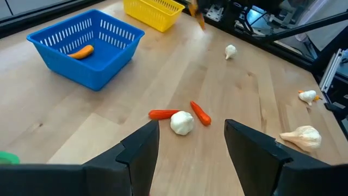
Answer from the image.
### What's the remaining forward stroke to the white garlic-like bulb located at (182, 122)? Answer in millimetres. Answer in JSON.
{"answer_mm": 140}

